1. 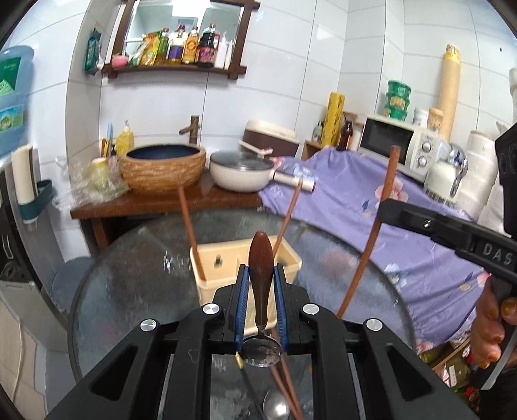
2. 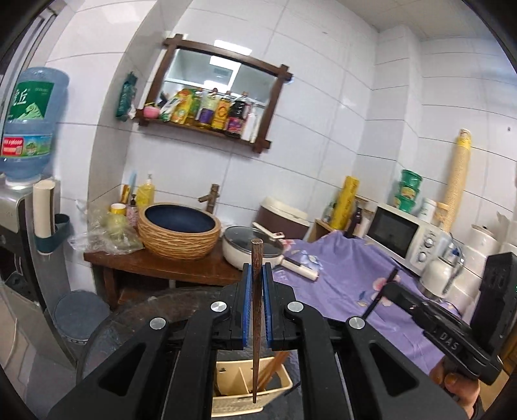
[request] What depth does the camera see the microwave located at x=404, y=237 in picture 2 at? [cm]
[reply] 80.2 centimetres
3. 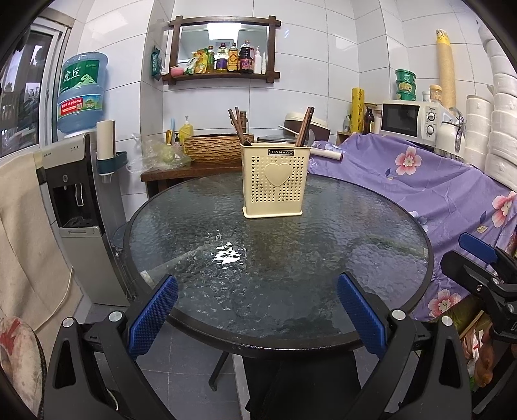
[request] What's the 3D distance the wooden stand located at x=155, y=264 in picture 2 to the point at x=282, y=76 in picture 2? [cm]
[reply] 117.8 centimetres
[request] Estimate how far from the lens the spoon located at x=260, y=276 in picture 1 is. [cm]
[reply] 11.5 centimetres
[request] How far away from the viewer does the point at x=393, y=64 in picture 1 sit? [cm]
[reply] 86.3 centimetres
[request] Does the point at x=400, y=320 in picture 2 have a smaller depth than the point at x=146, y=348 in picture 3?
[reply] no
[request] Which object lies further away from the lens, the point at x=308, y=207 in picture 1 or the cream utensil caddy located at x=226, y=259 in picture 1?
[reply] the point at x=308, y=207 in picture 1
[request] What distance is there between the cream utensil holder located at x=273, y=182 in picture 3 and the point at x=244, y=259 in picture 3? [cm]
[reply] 17.7 centimetres
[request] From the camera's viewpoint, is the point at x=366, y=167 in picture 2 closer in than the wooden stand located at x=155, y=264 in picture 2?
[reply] no
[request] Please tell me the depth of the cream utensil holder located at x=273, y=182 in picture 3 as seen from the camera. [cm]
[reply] 40.5 centimetres
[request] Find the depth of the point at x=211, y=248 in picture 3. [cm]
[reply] 33.4 centimetres
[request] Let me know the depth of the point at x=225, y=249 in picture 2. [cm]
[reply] 83.9 centimetres
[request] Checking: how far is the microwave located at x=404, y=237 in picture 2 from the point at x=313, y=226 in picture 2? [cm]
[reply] 67.6 centimetres
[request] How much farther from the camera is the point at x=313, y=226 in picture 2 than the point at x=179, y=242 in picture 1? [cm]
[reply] 86.0 centimetres
